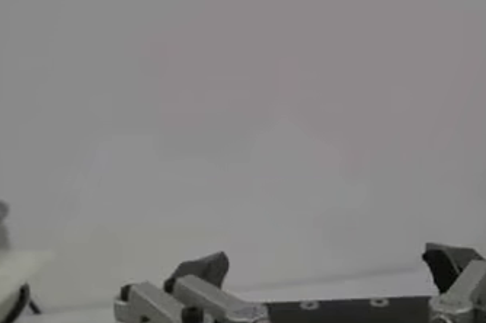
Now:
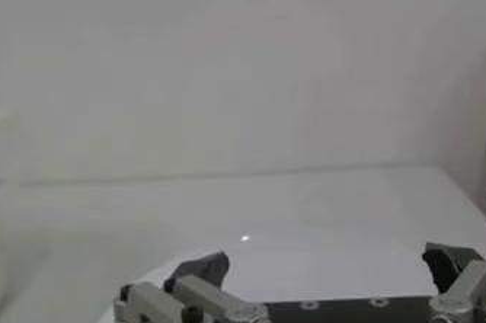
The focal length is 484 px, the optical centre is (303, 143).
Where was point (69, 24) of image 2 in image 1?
[121, 136]
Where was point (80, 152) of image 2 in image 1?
[135, 268]
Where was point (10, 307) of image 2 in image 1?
out of view
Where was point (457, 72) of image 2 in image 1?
out of view
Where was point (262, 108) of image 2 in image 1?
[326, 207]
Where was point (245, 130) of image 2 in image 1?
[309, 232]
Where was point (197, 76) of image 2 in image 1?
[254, 178]
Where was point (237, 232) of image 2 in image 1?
out of view
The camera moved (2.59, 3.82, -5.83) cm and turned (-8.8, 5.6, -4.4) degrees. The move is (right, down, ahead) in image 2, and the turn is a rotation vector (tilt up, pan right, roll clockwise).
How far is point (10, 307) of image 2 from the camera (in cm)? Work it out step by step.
In image 1: out of view, so can't triangulate
Depth: about 46.4 cm
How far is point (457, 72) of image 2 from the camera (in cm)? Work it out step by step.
In image 1: out of view, so can't triangulate
Depth: about 75.1 cm
